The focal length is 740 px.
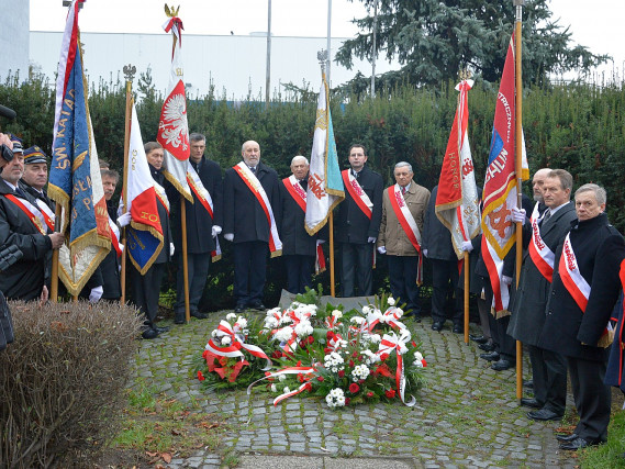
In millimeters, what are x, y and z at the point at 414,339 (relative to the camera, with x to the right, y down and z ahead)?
(1094, 1129, 7902)

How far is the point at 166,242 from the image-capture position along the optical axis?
8.75 m

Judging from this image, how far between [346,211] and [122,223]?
2.98 meters

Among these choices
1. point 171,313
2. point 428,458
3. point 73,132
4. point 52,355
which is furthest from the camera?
point 171,313

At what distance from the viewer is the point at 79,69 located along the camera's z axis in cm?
607

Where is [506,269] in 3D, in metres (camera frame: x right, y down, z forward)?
(1.93, 0.35, 7.31)

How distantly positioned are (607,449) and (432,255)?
4.10 m

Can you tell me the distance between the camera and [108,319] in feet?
14.0

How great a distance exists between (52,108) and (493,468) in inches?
293

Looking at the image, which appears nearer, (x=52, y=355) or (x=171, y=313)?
(x=52, y=355)

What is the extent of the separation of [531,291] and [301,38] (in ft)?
94.3

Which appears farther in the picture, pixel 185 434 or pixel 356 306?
pixel 356 306

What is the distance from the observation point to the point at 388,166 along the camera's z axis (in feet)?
34.9

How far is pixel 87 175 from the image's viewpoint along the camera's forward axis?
6092mm

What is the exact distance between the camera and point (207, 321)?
9.28 m

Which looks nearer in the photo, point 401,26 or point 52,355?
point 52,355

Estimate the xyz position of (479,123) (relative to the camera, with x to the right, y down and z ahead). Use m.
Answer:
(2.35, -1.56, 10.38)

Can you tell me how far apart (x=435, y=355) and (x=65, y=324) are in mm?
4965

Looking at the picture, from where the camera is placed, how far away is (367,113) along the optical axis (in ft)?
35.5

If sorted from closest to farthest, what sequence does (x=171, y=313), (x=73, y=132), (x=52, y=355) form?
(x=52, y=355)
(x=73, y=132)
(x=171, y=313)

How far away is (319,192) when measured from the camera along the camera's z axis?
31.7 ft

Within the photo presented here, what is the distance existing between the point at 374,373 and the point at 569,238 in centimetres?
196

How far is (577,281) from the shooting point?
5.63 m
